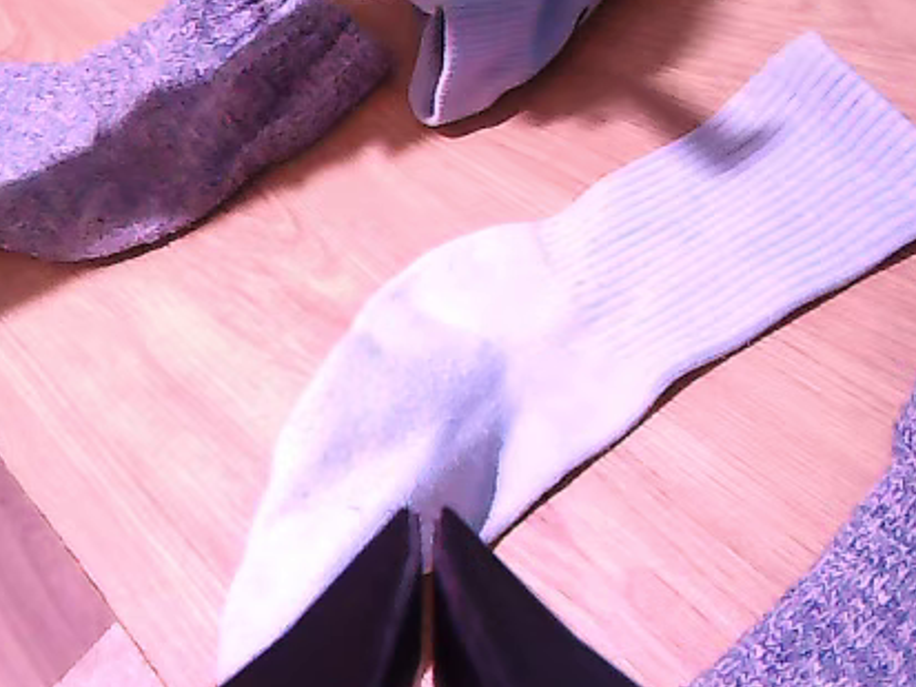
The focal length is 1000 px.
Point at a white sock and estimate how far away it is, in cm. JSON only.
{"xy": [515, 351], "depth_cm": 27.2}
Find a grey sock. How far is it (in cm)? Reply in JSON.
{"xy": [80, 158], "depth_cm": 36.5}
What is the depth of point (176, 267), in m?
0.34
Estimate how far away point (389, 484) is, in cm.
24.0
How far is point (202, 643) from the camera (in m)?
0.26
